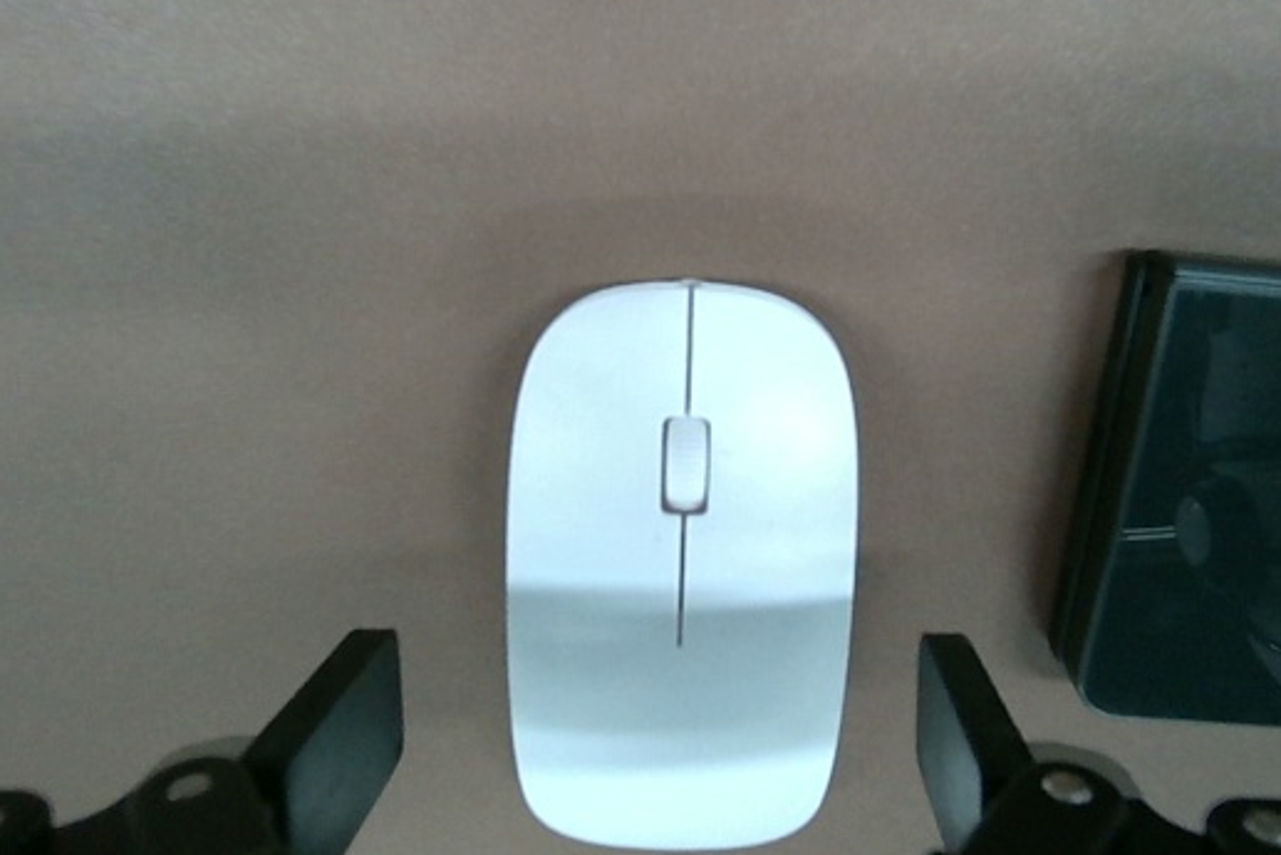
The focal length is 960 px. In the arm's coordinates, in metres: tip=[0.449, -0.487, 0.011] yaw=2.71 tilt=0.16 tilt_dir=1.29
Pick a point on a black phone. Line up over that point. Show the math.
Black phone: at (1279, 499)
Where the gripper would land: (658, 695)
Offset right in the image ≈ 0.105 m
Offset up in the image ≈ 0.032 m
Image right, in the arm's axes = (cos(yaw), sin(yaw)) = (cos(2.71), sin(2.71)) = (-0.908, 0.418)
Image up, in the arm's axes = (-sin(yaw), cos(yaw)) = (-0.418, -0.908)
Move = offset right × image right + offset up × image up = 0.105 × (-0.908, 0.418) + 0.032 × (-0.418, -0.908) = (-0.109, 0.015) m
Goal = tip + move = (0.449, -0.487) + (-0.109, 0.015) = (0.340, -0.472) m
Distance to move = √((-0.109)² + 0.015²) = 0.110 m
Lined up already (within 0.02 m)? 0.110 ≥ 0.02, so no
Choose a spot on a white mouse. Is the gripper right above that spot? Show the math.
White mouse: at (682, 558)
Where the gripper would land: (658, 695)
Offset right in the image ≈ 0.005 m
Offset up in the image ≈ 0.029 m
Image right, in the arm's axes = (cos(yaw), sin(yaw)) = (cos(2.71), sin(2.71)) = (-0.908, 0.418)
Image up, in the arm's axes = (-sin(yaw), cos(yaw)) = (-0.418, -0.908)
Move = offset right × image right + offset up × image up = 0.005 × (-0.908, 0.418) + 0.029 × (-0.418, -0.908) = (-0.017, -0.024) m
Goal = tip + move = (0.449, -0.487) + (-0.017, -0.024) = (0.432, -0.511) m
Distance to move = √((-0.017)² + (-0.024)²) = 0.029 m
Lined up (within 0.02 m)? 0.029 ≥ 0.02, so no
